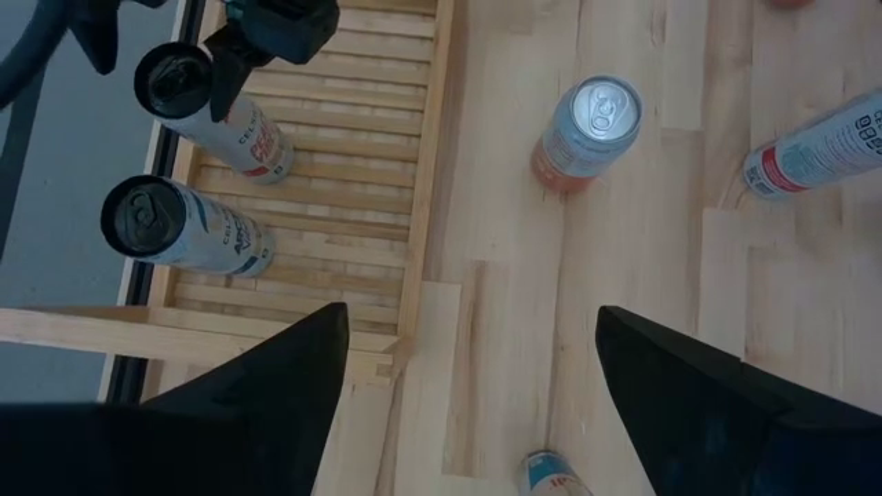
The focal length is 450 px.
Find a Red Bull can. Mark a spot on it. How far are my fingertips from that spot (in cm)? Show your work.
Where the fingertips would meet: at (485, 330), depth ≈ 11.0 cm
Red Bull can: at (589, 137), depth ≈ 32.8 cm
Forward = object depth - fingertip depth = 32.8 - 11.0 = 21.8 cm
Right of the fingertips ≈ 9.7 cm
Down from the fingertips ≈ -10.4 cm
Total distance = √(forward² + right² + down²) = √(21.8² + 9.7² + (-10.4)²) = 26.0 cm
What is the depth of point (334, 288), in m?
0.430
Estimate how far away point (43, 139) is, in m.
1.295
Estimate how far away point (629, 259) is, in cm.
43.7
